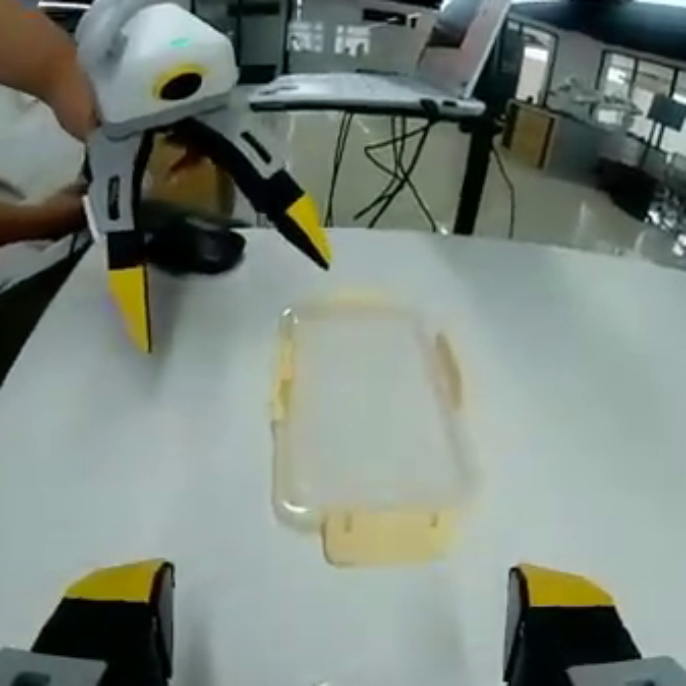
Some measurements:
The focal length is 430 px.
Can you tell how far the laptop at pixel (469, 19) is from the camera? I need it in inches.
15.7 in

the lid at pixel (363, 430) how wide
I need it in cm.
11.3 cm

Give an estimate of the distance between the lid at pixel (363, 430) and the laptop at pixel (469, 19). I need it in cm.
52.4 cm

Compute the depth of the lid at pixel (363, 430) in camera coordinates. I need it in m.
0.244 m

